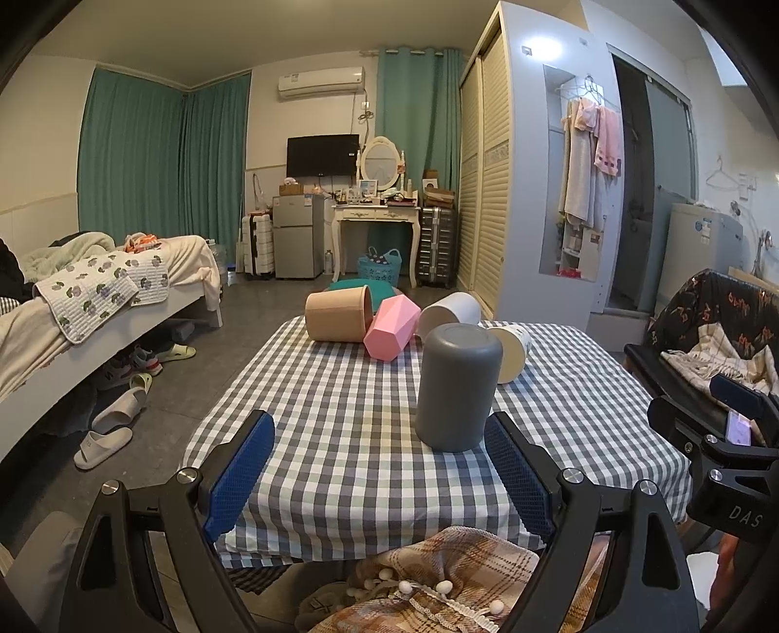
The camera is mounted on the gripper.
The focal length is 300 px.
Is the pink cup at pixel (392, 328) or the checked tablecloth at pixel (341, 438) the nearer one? checked tablecloth
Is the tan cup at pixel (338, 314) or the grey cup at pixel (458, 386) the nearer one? grey cup
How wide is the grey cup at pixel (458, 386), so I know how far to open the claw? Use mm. 64
